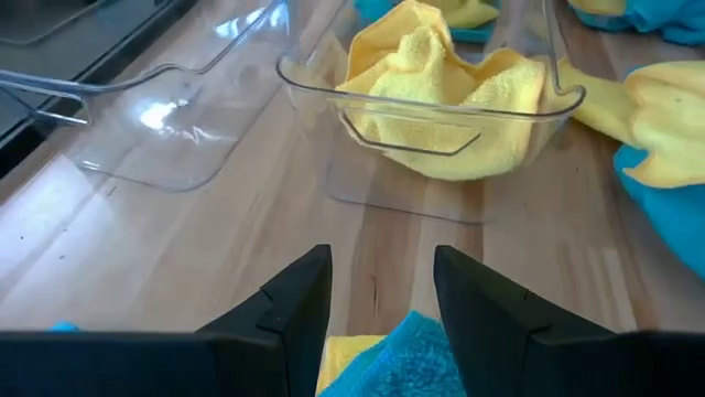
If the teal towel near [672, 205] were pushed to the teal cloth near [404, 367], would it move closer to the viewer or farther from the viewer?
closer
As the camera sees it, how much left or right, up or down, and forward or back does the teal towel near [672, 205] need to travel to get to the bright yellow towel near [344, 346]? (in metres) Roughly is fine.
0.20 metres to the left, 0.07 metres down, 0.04 metres back
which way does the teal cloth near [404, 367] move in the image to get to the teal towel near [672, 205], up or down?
up
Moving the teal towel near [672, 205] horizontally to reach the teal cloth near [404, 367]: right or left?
left
